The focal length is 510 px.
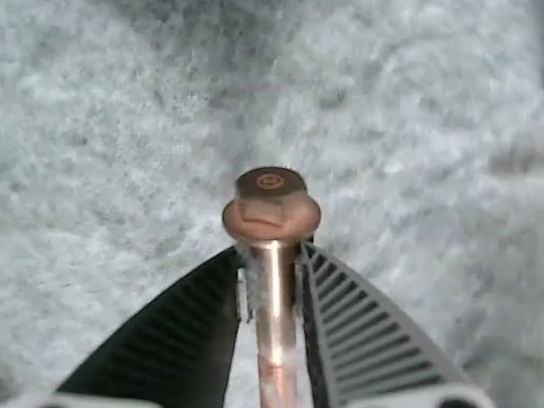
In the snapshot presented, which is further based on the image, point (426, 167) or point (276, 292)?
point (426, 167)

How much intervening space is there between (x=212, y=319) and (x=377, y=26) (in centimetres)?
8.6

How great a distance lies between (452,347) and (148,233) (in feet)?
0.370

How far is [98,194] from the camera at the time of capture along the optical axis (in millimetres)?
165

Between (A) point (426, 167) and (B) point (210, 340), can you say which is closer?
(B) point (210, 340)

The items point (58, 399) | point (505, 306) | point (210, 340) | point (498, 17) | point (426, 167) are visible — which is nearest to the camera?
point (58, 399)

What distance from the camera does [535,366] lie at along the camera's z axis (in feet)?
0.597

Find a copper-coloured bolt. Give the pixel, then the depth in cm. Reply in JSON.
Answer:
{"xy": [270, 237], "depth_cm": 11.2}

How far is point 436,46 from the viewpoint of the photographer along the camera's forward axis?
134 mm

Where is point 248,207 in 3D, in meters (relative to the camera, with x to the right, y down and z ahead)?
(-0.005, 0.001, 0.114)

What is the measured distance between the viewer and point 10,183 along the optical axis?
166 mm

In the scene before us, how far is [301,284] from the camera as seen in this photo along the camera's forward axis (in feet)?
0.387

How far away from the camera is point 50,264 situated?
18.0cm

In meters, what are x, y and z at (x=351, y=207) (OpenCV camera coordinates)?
(0.025, 0.001, 0.159)

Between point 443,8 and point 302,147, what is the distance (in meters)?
0.053

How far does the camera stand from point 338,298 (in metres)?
0.107

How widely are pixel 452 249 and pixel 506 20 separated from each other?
0.230 ft

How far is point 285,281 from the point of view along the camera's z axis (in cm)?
11.6
